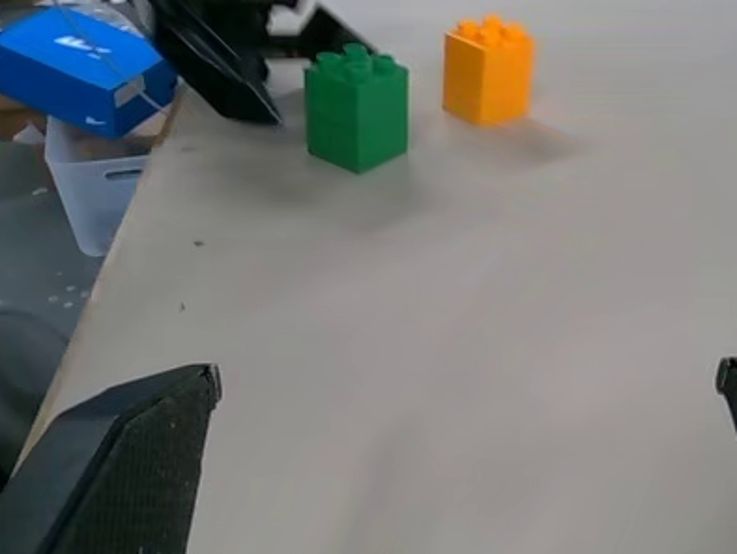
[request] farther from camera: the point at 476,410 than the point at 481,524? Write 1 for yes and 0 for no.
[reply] 1
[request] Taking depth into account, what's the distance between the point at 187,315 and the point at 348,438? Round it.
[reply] 8 cm
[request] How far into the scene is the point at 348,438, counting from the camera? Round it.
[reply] 19 cm
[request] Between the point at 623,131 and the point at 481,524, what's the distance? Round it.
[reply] 25 cm
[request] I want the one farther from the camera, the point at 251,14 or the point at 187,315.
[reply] the point at 251,14
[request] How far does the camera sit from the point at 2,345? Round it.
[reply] 41 cm
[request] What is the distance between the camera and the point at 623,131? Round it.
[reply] 35 cm
